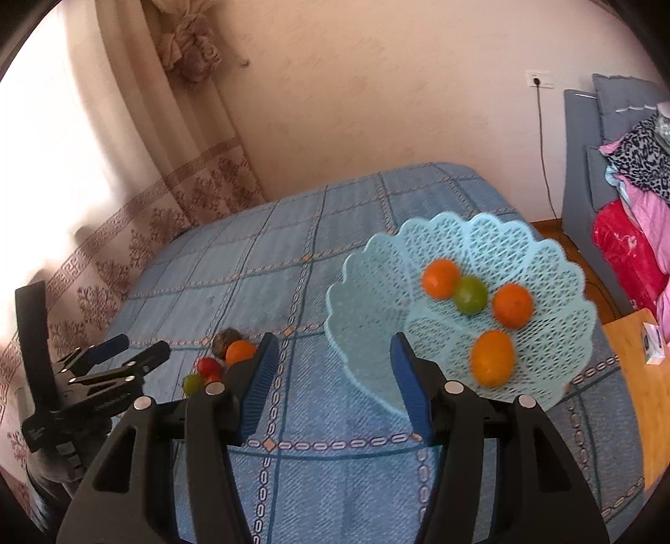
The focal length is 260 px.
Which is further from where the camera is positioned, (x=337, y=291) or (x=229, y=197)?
(x=229, y=197)

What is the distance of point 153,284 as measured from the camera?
47.7 centimetres

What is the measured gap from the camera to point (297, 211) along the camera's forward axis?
512mm

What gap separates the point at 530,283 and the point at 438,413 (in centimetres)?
19.3

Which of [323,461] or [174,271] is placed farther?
[174,271]

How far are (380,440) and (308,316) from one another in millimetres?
159

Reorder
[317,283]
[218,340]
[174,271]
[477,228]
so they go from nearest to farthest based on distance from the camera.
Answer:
1. [477,228]
2. [218,340]
3. [317,283]
4. [174,271]

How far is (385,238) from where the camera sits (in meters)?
0.25

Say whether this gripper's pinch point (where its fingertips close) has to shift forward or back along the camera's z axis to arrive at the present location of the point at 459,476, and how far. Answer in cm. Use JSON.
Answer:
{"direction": "back", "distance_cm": 8.9}

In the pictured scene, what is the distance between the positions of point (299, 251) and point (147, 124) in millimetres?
716

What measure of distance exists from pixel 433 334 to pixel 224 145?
3.974 feet

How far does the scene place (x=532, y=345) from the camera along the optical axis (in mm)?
152

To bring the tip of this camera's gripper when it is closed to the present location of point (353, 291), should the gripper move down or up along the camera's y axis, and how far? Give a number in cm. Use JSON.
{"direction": "up", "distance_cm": 2.2}

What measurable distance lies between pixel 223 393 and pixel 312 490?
0.474 ft

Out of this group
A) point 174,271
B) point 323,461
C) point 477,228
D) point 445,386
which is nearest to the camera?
point 445,386

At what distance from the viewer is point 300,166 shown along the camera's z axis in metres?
1.16

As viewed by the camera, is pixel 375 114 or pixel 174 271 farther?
pixel 375 114

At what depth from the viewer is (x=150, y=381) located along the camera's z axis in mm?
269

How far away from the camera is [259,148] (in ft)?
3.63

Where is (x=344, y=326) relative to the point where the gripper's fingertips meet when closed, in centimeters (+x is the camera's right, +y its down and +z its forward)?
(0.8, 0.2, 6.0)

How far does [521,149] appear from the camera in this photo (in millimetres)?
908

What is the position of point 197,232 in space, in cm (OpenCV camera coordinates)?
(-37.1, -11.8, 63.8)

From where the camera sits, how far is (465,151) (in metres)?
0.99

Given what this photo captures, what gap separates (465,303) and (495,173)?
3.975 ft

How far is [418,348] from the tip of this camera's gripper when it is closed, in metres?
0.10

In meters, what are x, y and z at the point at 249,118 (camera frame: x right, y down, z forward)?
(-0.389, -0.736, 1.006)

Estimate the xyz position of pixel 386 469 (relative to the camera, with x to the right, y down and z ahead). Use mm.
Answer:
(39, 138, 141)
